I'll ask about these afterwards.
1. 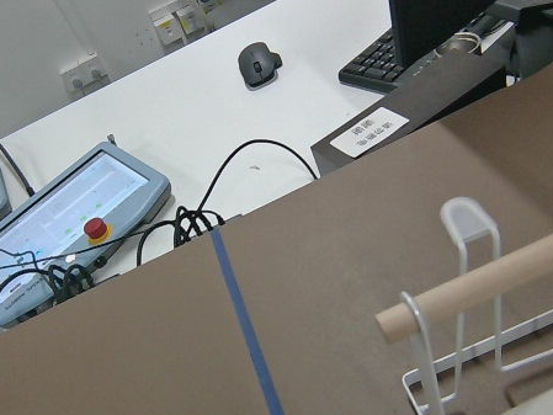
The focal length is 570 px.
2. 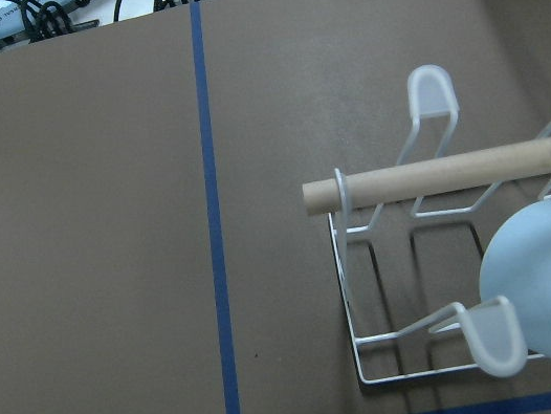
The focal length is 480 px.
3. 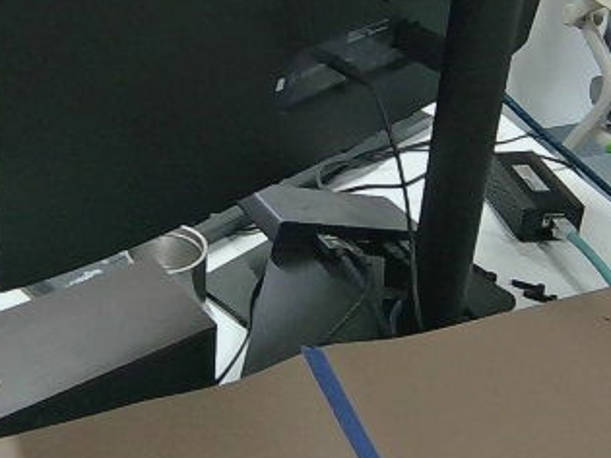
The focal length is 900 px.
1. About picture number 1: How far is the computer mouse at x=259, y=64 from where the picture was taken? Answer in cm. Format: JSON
{"result_cm": 95.2}
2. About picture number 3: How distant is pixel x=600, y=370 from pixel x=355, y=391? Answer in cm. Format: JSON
{"result_cm": 13.6}
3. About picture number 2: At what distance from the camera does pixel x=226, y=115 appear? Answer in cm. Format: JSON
{"result_cm": 42.0}
